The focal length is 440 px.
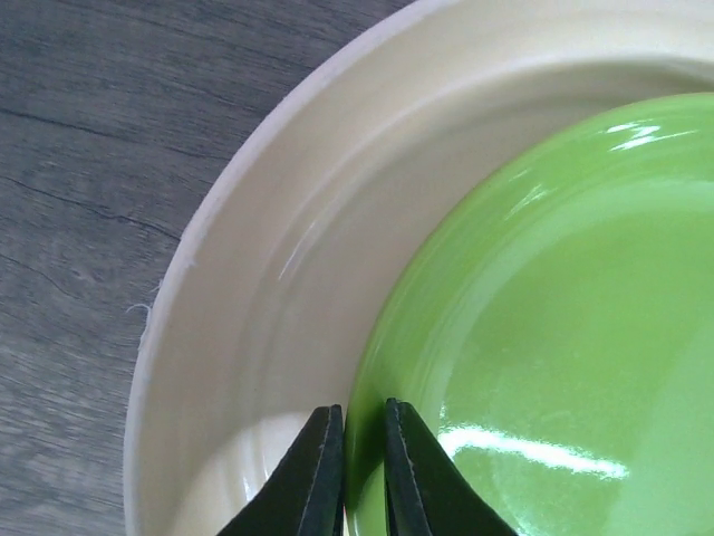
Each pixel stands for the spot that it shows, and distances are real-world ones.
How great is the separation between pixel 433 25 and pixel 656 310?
105mm

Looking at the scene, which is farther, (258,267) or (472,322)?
(258,267)

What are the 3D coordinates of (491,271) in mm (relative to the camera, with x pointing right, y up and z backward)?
(33, 0, -111)

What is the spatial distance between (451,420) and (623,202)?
71mm

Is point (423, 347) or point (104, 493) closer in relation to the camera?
point (423, 347)

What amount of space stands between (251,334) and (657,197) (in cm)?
11.9

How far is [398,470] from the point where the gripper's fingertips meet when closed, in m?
0.030

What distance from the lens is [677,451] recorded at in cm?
11.6

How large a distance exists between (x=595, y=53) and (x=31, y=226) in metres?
0.180

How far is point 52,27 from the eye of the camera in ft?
0.425

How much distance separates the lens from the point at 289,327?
0.136 metres

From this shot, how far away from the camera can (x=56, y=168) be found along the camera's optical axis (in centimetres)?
13.1

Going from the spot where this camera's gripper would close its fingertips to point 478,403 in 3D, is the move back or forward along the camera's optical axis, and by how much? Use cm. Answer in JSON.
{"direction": "forward", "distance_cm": 1.8}

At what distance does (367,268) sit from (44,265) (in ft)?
0.323

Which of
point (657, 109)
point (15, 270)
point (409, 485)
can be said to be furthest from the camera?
point (15, 270)

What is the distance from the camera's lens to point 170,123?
5.26 inches

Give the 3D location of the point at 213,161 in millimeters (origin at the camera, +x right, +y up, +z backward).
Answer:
(-46, 34, -135)

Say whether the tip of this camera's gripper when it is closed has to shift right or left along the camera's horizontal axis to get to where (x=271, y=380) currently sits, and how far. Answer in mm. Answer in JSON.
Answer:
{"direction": "left", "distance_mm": 29}

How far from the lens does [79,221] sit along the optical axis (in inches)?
5.19

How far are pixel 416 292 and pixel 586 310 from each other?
45mm

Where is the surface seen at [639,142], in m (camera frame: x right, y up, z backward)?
(0.070, 0.032, -0.108)

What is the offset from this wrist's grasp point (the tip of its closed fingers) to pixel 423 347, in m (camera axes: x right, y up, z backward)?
(0.015, 0.016, -0.015)

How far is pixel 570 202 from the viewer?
110 millimetres

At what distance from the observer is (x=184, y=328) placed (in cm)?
13.2

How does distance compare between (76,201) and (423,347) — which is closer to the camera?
(423,347)

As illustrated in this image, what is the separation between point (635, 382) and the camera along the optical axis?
0.375 ft

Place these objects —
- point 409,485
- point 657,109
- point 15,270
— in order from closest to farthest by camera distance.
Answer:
point 409,485 → point 657,109 → point 15,270
